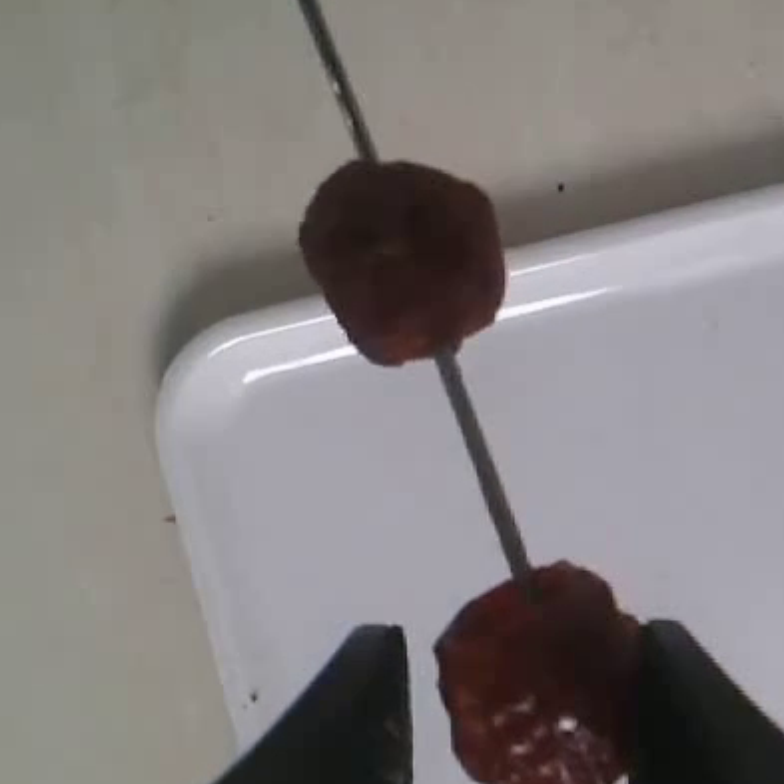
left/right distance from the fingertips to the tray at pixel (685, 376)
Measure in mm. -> Right by 48 mm
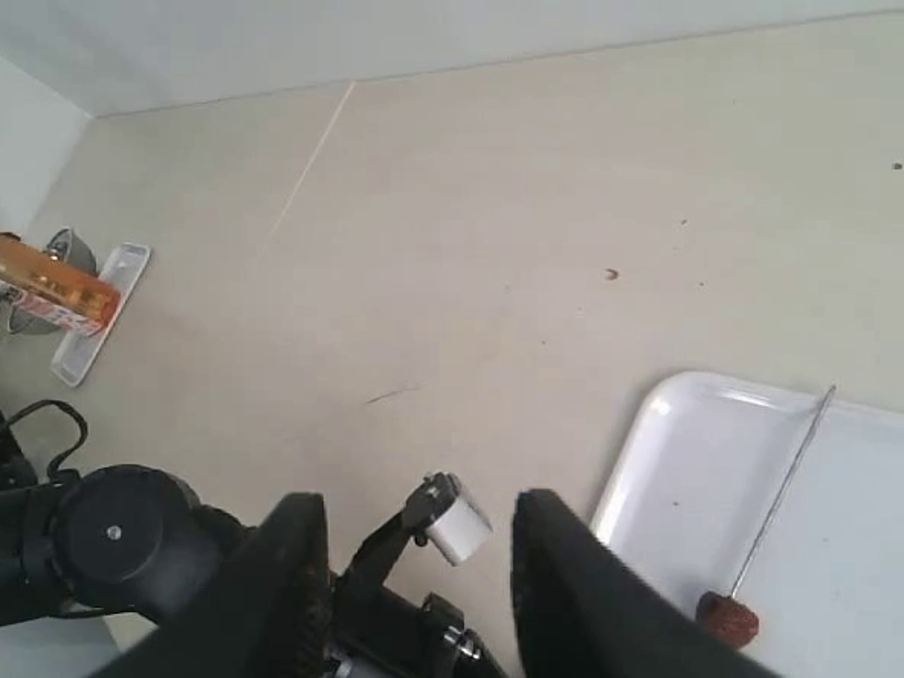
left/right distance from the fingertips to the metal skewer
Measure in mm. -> Right by 215 mm
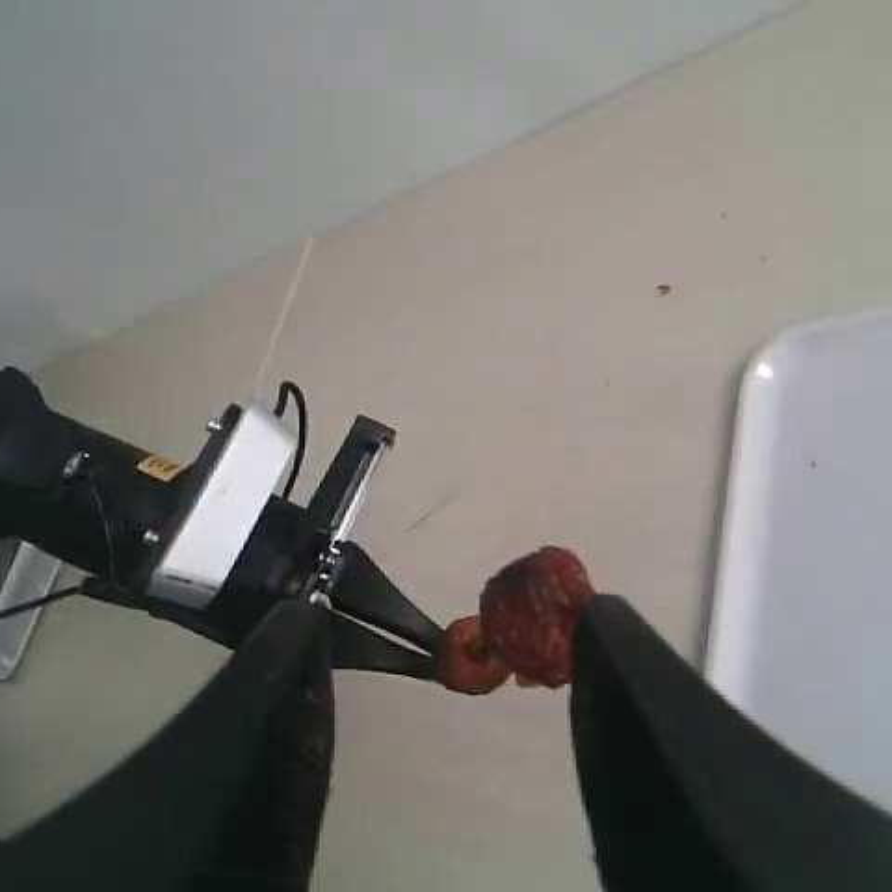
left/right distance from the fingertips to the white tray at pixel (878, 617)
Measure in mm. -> Right by 189 mm
